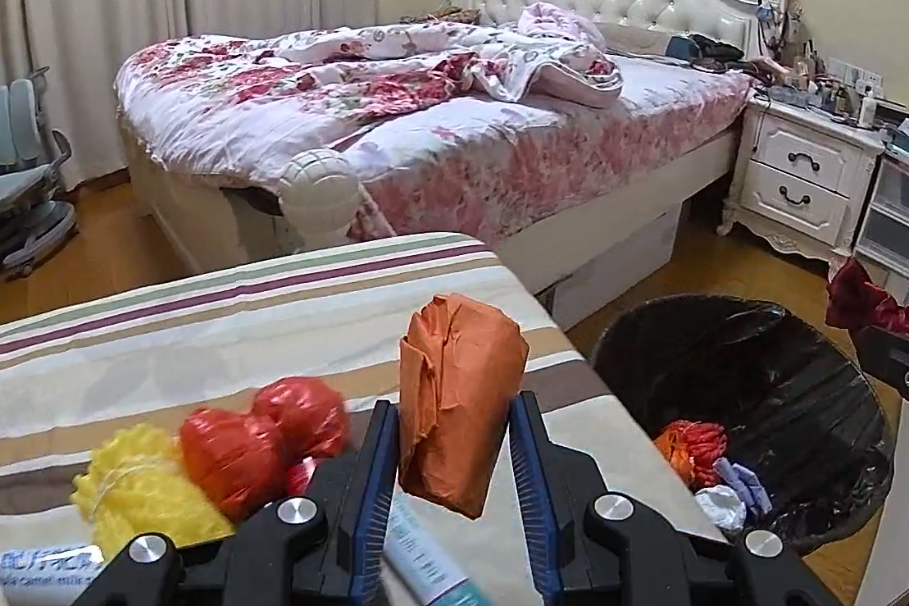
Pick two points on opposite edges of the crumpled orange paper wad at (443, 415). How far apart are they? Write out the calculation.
True span ≈ 5.1 cm
Endpoints: (419, 497), (479, 301)
Span in the image = √((479 - 419)² + (497 - 301)²) = 205 px
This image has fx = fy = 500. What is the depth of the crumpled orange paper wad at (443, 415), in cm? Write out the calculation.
Distance = focal length · true span / span in the image = 500 · 5.1 / 205 = 12.4 cm
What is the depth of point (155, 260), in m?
1.628
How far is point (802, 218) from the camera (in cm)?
145.5
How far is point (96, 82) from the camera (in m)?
1.971
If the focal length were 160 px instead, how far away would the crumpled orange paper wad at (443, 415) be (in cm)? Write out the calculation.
Distance = focal length · true span / span in the image = 160 · 5.1 / 205 = 4.0 cm
